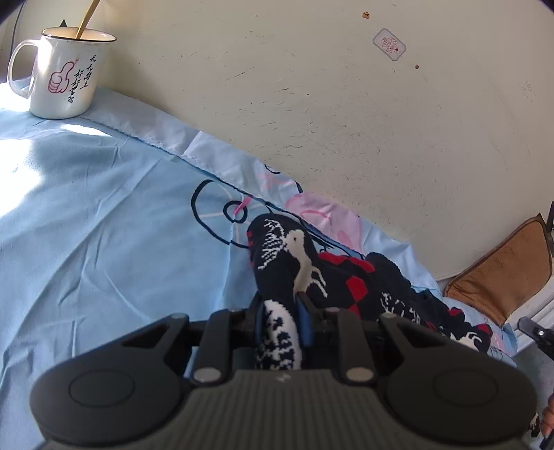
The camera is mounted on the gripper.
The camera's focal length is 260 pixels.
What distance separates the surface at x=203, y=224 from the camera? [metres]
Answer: 0.18 m, roughly.
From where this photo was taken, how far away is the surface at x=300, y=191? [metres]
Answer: Close to 0.28 m.
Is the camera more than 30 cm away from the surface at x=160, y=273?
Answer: No
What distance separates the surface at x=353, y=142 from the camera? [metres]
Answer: Close to 0.27 m.
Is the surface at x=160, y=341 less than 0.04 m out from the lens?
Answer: No
